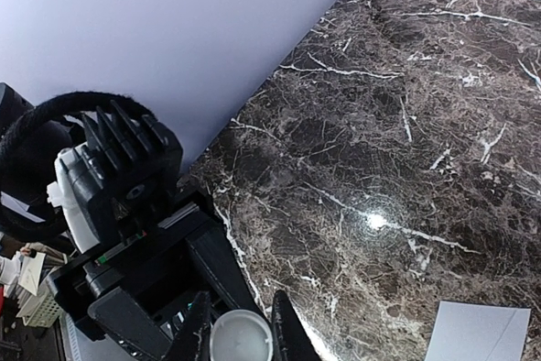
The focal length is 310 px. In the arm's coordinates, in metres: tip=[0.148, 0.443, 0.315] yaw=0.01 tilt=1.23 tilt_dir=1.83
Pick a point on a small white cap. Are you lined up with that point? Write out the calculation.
Small white cap: at (241, 340)
Where the gripper would land if lowered vertically: (391, 333)
Offset right in the image: about 0.012 m (measured parallel to the ground, though from here the point appears left of the landing spot)
Offset up in the image: about -0.014 m
Image right, in the arm's axes = (cos(yaw), sin(yaw)) = (cos(0.01), sin(0.01)) = (1.000, 0.010)
Image up, in the arm's axes = (-sin(yaw), cos(yaw)) = (-0.010, 1.000)
Move = offset right * image right + offset up * image up = 0.012 * (1.000, 0.010) + (-0.014) * (-0.010, 1.000) = (0.012, -0.014) m
New position = tip + move = (0.148, 0.443) + (0.012, -0.014) = (0.160, 0.429) m
Distance to move = sqrt(0.012^2 + (-0.014)^2) = 0.018 m
Lined up (within 0.02 m)? 0.018 < 0.02, so yes
